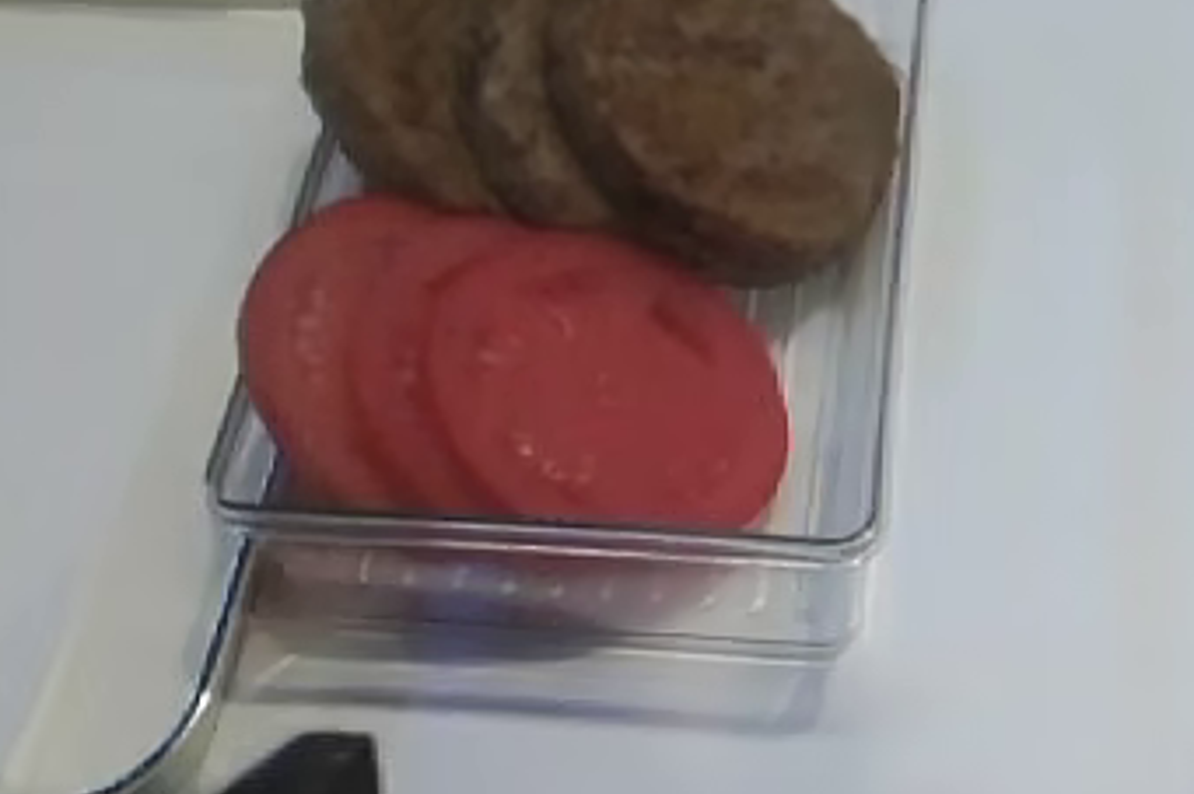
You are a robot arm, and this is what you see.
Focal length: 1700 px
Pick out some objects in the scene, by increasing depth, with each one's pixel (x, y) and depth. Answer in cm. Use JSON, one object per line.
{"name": "red tomato slice", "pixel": [386, 372], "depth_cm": 34.9}
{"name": "red tomato slice", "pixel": [299, 316], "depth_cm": 35.1}
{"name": "red tomato slice", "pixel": [575, 379], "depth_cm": 36.5}

